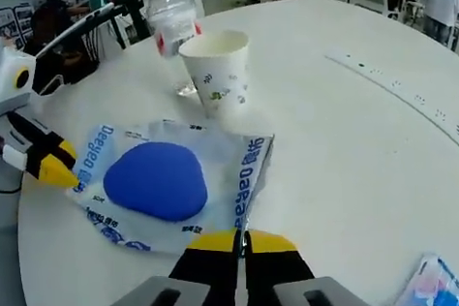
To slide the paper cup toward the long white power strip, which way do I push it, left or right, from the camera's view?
right
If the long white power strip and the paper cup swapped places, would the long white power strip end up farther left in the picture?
yes
